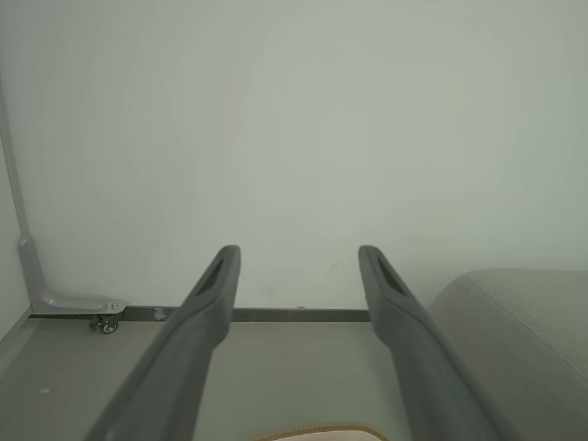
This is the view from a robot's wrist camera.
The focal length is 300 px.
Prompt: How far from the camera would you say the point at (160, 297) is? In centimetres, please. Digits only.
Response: 80

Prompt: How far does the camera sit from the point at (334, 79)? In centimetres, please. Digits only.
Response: 66

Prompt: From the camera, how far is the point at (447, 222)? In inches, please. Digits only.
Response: 33

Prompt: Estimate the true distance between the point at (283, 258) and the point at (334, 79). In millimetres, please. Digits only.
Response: 456

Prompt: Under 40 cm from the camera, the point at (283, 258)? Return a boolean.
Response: False

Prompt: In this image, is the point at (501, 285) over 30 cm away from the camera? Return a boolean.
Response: True

